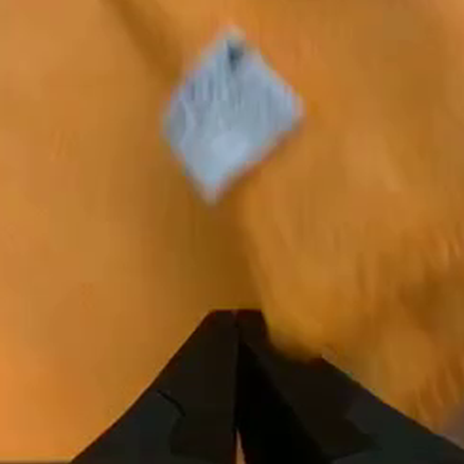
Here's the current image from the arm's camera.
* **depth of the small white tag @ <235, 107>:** 4.3 in.
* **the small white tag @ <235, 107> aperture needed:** 0.9 in.
